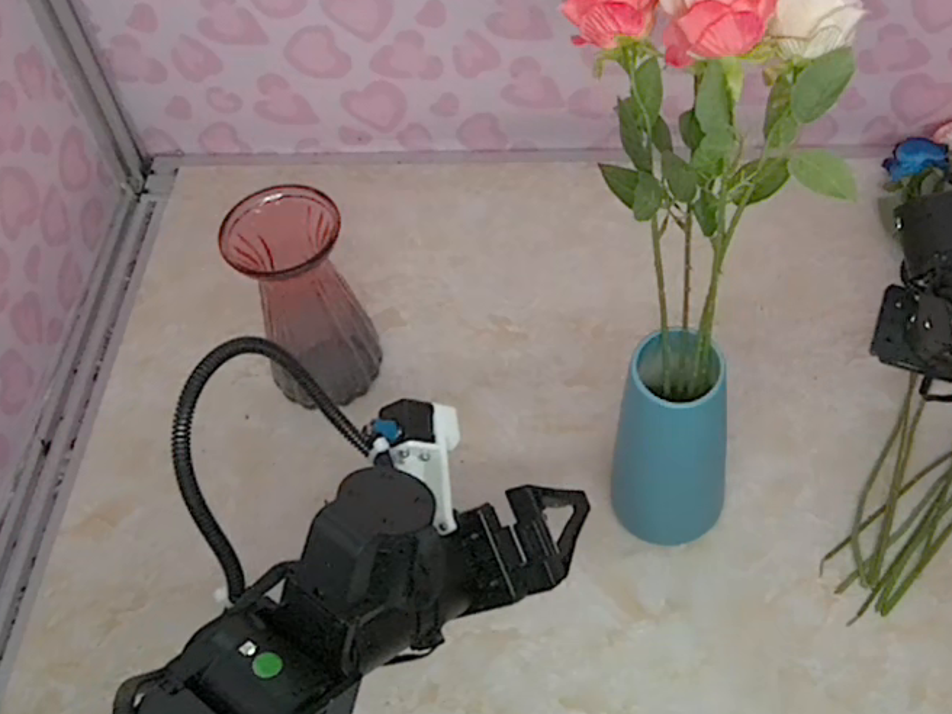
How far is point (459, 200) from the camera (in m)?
1.203
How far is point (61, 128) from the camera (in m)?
1.143
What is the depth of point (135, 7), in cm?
111.4
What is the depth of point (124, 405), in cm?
104.6
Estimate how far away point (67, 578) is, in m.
0.932
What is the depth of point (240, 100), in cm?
121.1
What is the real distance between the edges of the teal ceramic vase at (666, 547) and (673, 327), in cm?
23.0
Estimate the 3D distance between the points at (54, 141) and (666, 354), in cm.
71.2
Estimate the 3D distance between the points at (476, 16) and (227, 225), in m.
0.370
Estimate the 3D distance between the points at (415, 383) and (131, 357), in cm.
28.9
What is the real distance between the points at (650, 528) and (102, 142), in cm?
74.8
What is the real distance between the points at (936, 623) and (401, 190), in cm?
70.2
